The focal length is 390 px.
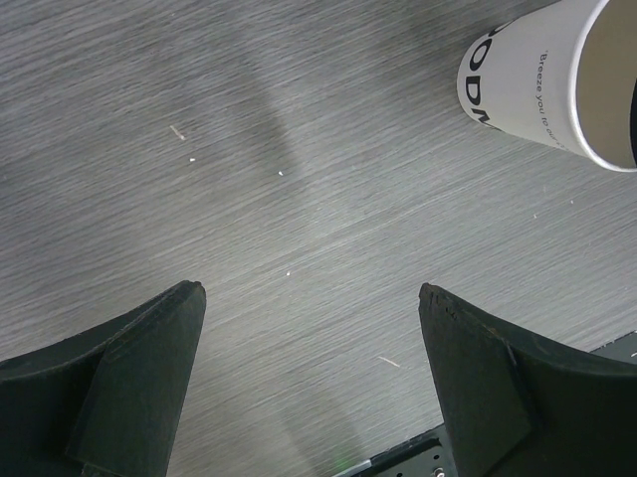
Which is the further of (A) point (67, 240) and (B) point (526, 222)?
(B) point (526, 222)

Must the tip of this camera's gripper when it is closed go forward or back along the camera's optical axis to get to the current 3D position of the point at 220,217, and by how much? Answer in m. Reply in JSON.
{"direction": "forward", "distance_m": 0.108}

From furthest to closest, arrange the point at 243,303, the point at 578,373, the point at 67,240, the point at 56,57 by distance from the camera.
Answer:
the point at 243,303 > the point at 67,240 > the point at 56,57 > the point at 578,373

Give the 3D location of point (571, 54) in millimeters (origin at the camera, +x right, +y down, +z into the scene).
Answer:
(103, -76, 157)

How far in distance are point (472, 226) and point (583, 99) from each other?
150 mm

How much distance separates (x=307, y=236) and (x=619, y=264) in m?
0.296

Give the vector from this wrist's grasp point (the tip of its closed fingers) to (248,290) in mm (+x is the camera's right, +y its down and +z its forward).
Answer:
(-48, 18, 132)

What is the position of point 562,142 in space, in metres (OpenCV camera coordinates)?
(0.116, -0.047, 0.184)

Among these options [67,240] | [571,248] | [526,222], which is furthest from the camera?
[571,248]

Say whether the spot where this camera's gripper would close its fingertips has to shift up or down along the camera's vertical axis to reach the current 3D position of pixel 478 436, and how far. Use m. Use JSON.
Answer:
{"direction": "down", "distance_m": 0.030}

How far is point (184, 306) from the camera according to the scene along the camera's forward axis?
0.409ft

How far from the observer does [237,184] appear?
9.93 inches

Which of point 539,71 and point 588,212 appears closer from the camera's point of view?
point 539,71

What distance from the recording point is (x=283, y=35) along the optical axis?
0.746 feet

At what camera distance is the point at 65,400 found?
0.066m

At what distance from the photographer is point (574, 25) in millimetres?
158

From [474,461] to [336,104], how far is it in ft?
0.686

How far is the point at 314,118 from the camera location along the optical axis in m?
0.249

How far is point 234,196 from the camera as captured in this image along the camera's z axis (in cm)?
25.5

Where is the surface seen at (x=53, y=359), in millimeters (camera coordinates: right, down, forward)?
(-51, 23, 74)

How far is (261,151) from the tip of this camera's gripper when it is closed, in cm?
12.9

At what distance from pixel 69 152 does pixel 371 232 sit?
7.82 inches

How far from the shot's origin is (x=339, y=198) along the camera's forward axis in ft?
0.890

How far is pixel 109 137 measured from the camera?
0.741 feet

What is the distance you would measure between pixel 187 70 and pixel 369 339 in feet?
0.771

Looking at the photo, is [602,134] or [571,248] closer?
[602,134]

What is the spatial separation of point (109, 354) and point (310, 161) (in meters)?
0.196
